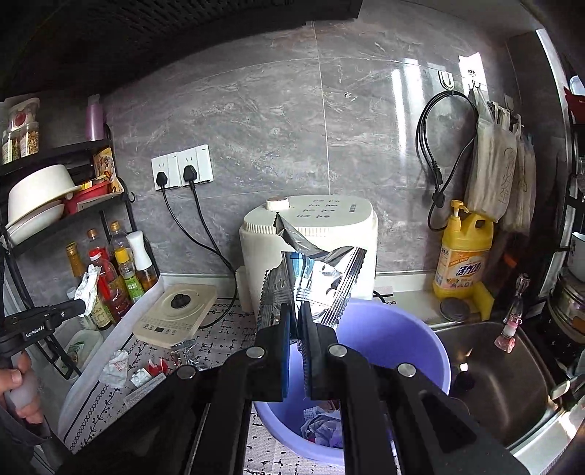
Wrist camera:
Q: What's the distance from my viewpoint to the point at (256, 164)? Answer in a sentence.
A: The distance between the lens and the point at (256, 164) is 0.459 m.
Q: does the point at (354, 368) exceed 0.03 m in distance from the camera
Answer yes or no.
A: Yes.
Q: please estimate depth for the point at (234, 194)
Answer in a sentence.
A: The distance from the camera to the point at (234, 194) is 0.494 m.
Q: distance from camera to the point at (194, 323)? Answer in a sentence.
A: From the lens, the point at (194, 323) is about 0.448 m away.
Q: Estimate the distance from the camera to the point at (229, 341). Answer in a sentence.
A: Seen from the camera, the point at (229, 341) lies at a depth of 0.432 m.
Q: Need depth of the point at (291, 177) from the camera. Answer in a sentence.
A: The point at (291, 177) is at a depth of 0.464 m.
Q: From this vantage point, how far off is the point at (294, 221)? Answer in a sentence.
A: Measured from the camera, the point at (294, 221) is 0.288 m away.
